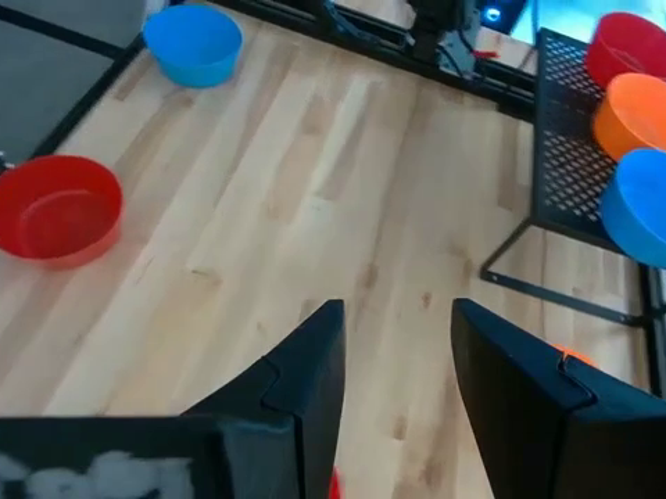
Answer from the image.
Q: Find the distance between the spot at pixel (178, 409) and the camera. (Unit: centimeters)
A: The depth is 41.4 cm.
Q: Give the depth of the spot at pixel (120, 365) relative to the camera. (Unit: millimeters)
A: About 425 mm.
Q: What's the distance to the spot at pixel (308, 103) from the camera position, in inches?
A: 24.6 in.
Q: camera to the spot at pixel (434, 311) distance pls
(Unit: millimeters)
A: The spot at pixel (434, 311) sits about 499 mm away.
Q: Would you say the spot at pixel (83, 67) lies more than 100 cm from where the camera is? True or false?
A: True.
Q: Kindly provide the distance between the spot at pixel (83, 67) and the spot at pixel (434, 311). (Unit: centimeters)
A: Roughly 172.1 cm.
